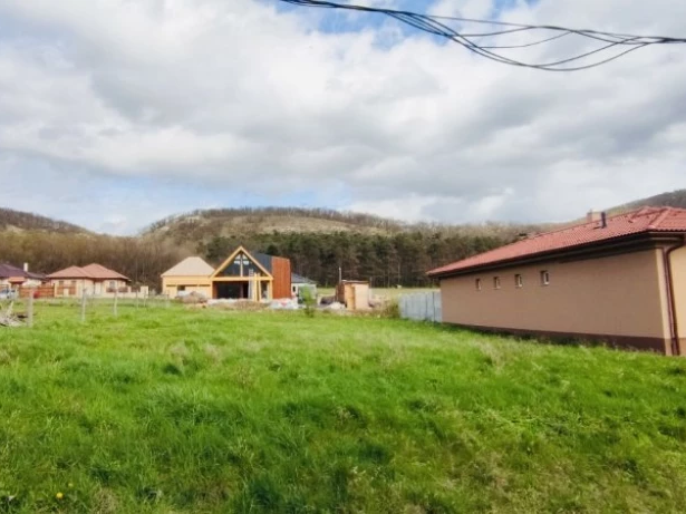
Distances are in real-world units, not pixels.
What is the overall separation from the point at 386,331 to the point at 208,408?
514 inches

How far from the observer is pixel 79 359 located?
287 inches

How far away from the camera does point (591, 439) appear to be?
5.69 m

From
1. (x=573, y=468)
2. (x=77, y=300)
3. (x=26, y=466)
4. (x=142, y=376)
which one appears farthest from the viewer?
(x=77, y=300)

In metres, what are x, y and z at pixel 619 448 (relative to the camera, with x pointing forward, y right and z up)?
(5.50, 2.64, -1.85)

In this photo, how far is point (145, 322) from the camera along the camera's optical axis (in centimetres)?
1598

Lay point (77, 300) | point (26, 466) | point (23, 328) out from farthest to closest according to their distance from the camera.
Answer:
point (77, 300)
point (23, 328)
point (26, 466)

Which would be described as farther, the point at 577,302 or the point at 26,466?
the point at 577,302

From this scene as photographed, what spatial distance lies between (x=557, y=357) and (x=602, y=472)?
4.49 m

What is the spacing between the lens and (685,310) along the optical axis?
1324 centimetres

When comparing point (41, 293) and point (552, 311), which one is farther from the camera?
point (41, 293)

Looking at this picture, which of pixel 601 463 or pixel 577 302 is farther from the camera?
pixel 577 302

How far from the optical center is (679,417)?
6.46 metres

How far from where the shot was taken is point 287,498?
4.08m

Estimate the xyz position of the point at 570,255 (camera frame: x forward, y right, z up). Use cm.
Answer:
(1614, 642, 3)

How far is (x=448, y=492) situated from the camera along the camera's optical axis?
4403 mm

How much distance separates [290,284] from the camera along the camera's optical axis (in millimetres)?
61038

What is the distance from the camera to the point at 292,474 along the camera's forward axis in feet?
14.7

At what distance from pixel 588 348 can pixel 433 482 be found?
9533 mm

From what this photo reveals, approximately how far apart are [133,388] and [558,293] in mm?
13843

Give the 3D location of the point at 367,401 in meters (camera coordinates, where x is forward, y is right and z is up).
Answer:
(6.11, 0.26, -1.63)

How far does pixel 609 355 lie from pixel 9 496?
10.2m

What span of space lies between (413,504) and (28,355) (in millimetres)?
6339
